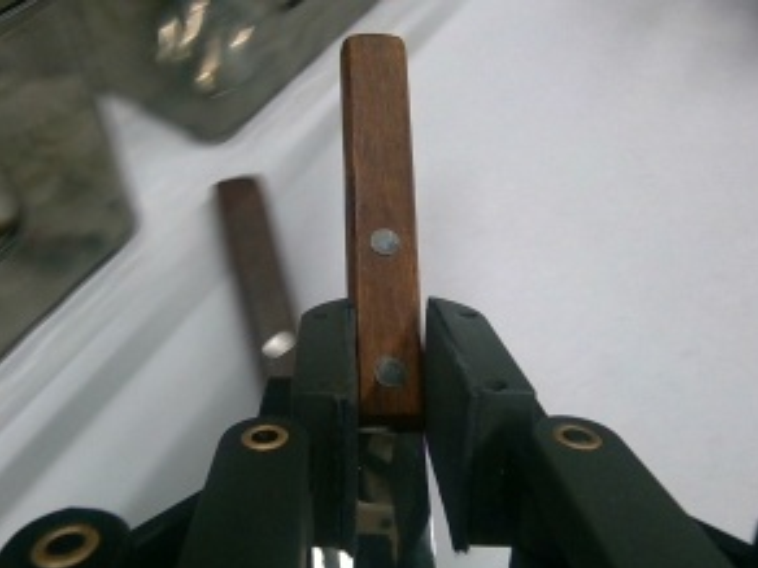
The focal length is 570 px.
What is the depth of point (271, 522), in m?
0.056
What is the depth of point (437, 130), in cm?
21.0
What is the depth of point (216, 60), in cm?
17.2
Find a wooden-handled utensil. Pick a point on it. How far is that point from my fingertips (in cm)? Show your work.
Where the fingertips would meet: pixel (385, 348), depth ≈ 11.4 cm
Wooden-handled utensil: pixel (380, 221), depth ≈ 10.7 cm
Ahead = object depth − fingertip depth = 10.7 − 11.4 = -0.7 cm
Right of the fingertips ≈ -0.1 cm
Down from the fingertips ≈ -2.5 cm
Straight-line distance = √(ahead² + right² + down²) = √((-0.7)² + (-0.1)² + (-2.5)²) = 2.6 cm
